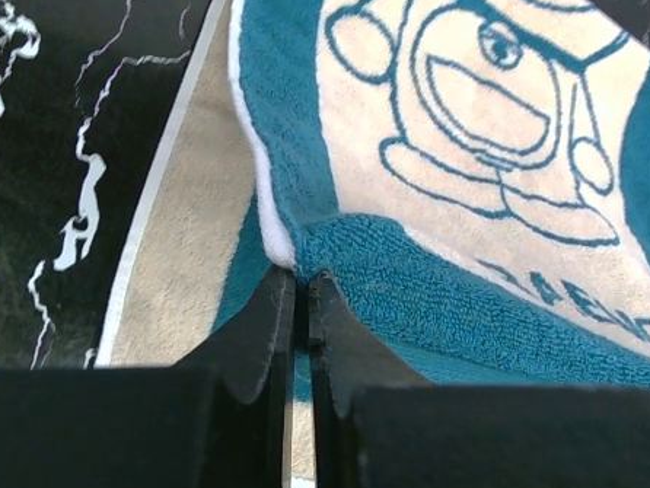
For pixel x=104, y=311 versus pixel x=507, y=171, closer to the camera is pixel x=104, y=311.
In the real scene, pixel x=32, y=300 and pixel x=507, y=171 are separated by 10.9 inches, point to point.
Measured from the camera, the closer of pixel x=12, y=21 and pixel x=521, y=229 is pixel x=12, y=21.
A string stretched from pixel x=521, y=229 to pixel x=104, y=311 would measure 9.7 inches.
